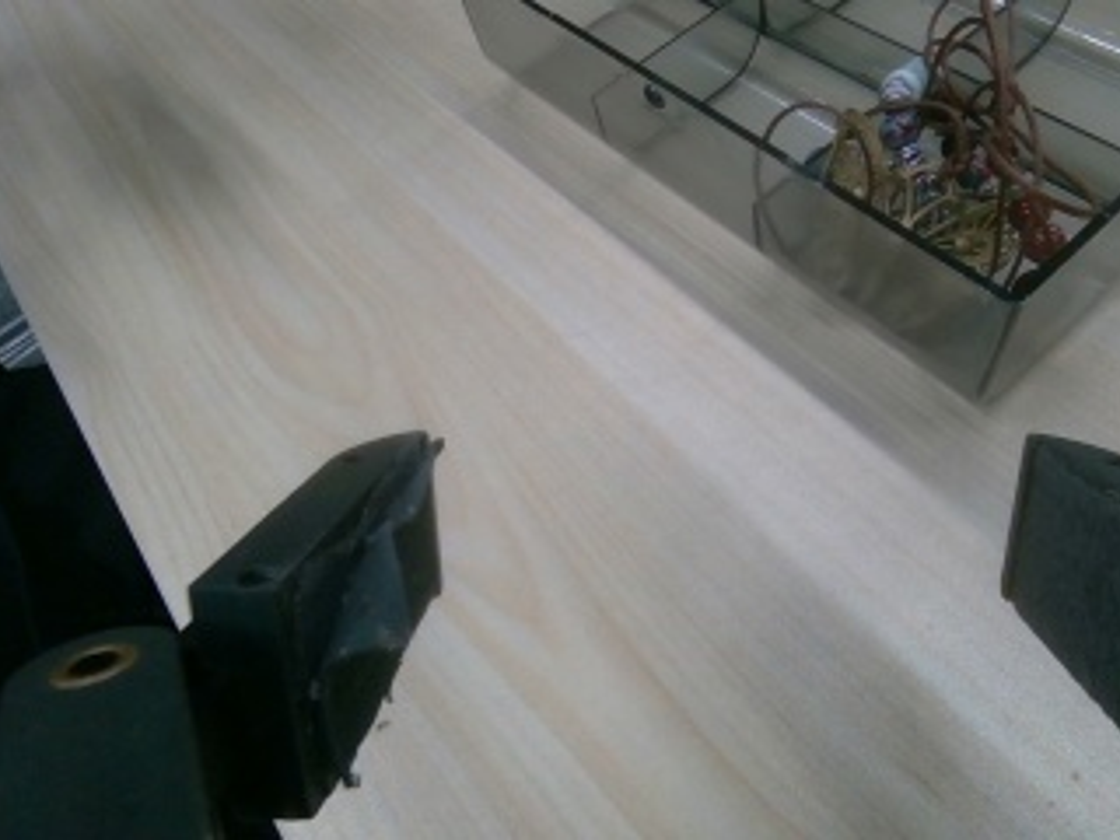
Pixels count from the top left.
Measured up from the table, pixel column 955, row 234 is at 0.020 m.
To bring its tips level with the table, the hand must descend 0.048 m.
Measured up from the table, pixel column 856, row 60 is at 0.000 m.
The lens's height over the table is 0.150 m.
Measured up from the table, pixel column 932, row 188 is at 0.026 m.
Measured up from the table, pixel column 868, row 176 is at 0.025 m.
